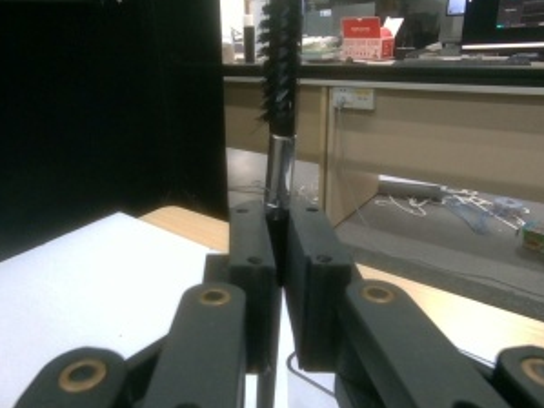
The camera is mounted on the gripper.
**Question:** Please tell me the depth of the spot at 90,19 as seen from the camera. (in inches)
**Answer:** 44.7 inches

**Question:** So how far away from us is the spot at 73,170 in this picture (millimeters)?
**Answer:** 1180 millimeters

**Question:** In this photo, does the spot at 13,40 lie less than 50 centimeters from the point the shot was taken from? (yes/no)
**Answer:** no

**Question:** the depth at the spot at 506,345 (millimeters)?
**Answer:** 362 millimeters

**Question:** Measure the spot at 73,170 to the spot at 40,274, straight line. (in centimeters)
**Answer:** 84.7 centimeters

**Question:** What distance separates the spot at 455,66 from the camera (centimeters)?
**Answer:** 98.2 centimeters

